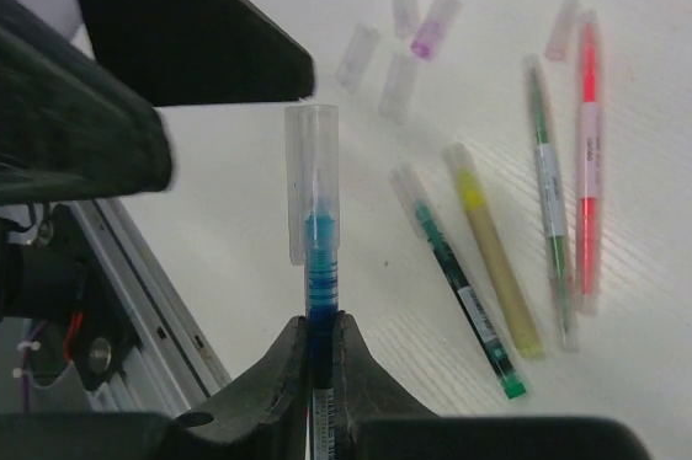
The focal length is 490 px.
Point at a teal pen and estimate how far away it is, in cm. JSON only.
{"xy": [548, 170], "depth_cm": 23.7}
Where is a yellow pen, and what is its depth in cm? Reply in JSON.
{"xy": [523, 330], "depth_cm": 23.2}
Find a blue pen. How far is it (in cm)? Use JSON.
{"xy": [307, 235], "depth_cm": 13.4}
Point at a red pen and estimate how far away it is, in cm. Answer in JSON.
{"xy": [589, 155], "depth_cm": 23.1}
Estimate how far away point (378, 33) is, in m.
0.32
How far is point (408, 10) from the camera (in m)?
0.31
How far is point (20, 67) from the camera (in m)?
0.07
